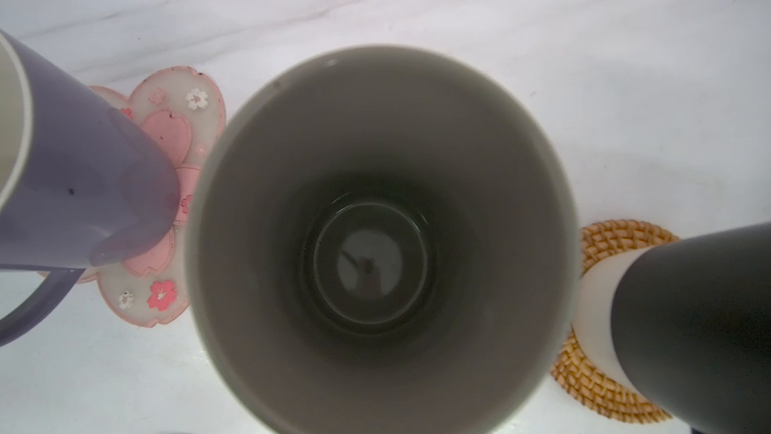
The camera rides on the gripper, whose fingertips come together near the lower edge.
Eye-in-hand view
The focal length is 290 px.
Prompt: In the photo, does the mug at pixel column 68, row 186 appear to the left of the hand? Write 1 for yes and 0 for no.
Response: 1

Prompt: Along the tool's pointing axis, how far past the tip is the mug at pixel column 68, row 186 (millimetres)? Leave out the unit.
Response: 43

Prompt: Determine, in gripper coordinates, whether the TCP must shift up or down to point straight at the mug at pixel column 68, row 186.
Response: up

